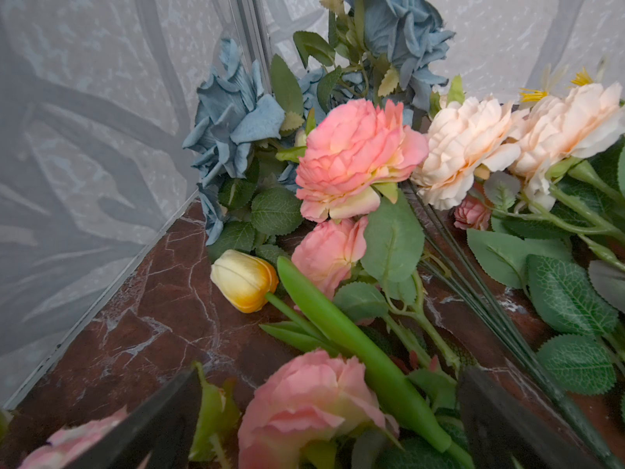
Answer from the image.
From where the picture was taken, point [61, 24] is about 0.22 meters away.
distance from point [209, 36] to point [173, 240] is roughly 0.26 meters
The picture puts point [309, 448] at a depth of 0.09 meters.
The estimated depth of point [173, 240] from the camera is 0.25 meters.
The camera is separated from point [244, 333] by 0.19 meters.
